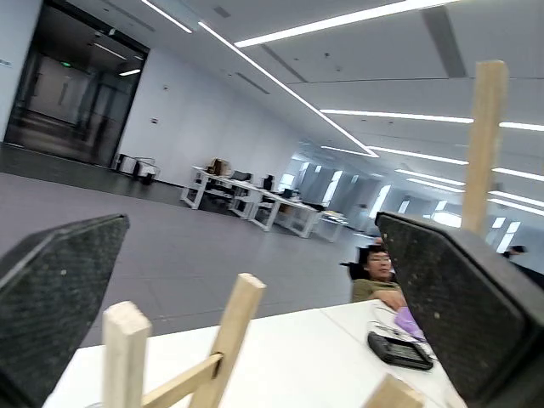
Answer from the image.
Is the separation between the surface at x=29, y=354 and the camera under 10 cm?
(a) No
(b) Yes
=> b
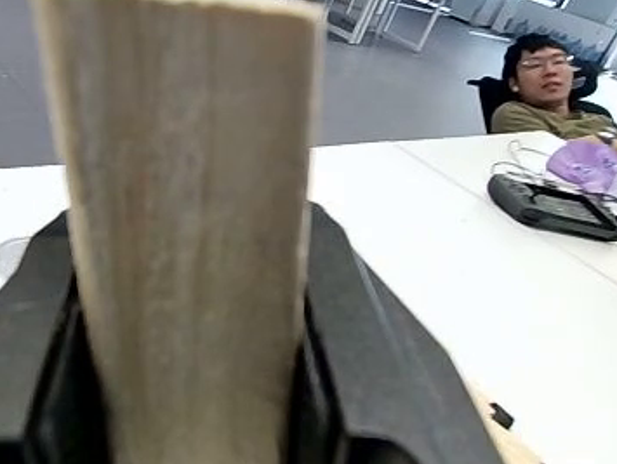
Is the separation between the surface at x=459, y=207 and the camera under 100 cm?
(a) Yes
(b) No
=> a
